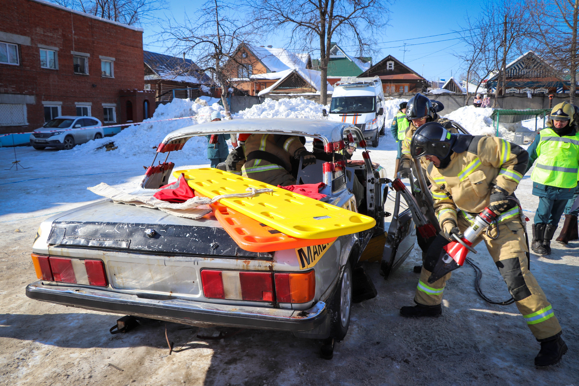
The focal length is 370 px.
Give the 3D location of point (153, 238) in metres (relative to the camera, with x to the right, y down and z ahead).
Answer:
(-0.85, 0.28, 2.31)

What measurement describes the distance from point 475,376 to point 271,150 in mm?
2521

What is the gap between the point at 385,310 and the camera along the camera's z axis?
135 inches

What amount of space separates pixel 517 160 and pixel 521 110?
19288 mm

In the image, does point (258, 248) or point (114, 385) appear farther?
point (114, 385)

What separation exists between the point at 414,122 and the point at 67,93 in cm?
2256

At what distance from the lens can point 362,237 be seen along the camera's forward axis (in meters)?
3.69

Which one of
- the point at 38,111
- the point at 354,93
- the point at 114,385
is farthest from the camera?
the point at 38,111

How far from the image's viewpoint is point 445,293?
3.75 meters

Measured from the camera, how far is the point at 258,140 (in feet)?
12.3

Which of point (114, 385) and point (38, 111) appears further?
point (38, 111)

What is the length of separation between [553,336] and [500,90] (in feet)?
133

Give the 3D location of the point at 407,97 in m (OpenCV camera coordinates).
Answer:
(8.54, -6.88, 26.77)

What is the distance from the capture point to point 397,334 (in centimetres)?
303

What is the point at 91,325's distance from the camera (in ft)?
10.5

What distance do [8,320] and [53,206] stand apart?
4237 millimetres

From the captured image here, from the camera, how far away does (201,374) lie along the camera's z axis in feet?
8.30

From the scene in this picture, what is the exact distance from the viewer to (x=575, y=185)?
4.54 metres

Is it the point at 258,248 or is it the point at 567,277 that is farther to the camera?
the point at 567,277

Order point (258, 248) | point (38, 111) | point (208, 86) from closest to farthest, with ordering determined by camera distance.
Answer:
1. point (258, 248)
2. point (38, 111)
3. point (208, 86)

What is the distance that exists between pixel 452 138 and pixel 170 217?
2223 mm

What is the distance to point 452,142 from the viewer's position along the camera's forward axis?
295cm

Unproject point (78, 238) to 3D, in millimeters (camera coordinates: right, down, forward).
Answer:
(-1385, 299, 2426)
